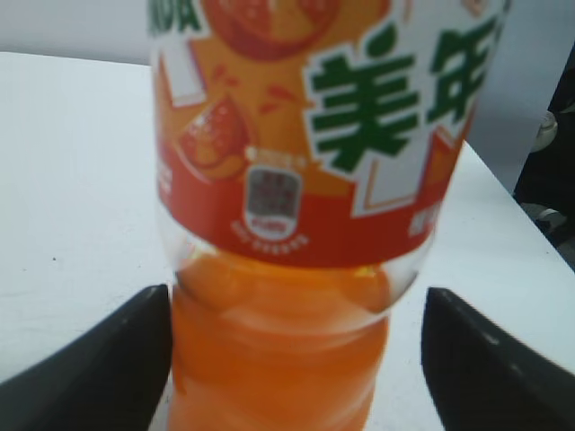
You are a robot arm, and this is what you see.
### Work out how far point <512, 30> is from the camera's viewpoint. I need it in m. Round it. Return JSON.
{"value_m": 0.53}

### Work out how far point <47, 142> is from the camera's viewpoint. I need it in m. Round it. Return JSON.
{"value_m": 0.30}

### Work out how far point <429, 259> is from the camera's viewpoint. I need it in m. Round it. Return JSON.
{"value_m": 0.26}

